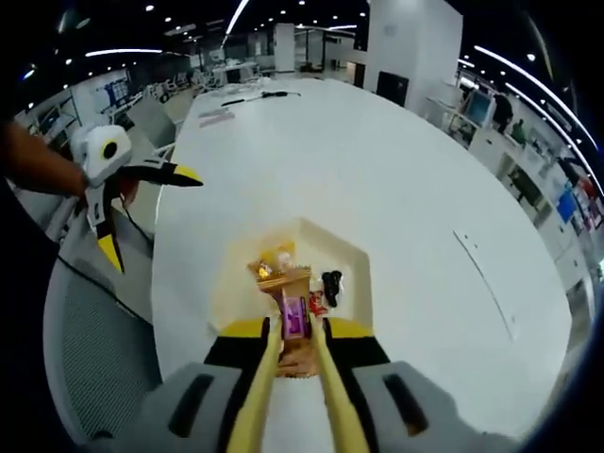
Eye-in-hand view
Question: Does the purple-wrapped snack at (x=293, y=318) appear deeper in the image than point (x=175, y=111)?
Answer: no

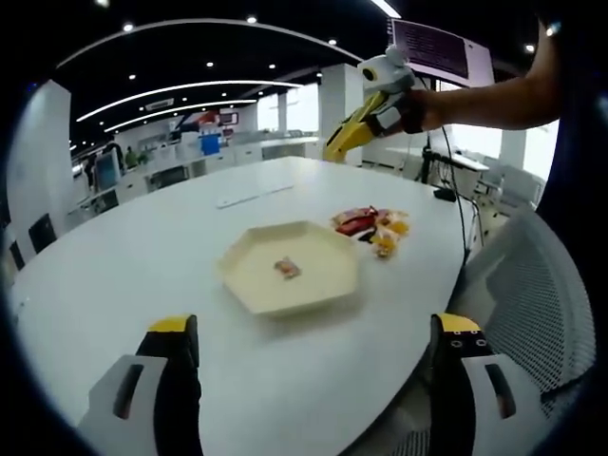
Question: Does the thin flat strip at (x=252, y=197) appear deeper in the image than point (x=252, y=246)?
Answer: yes

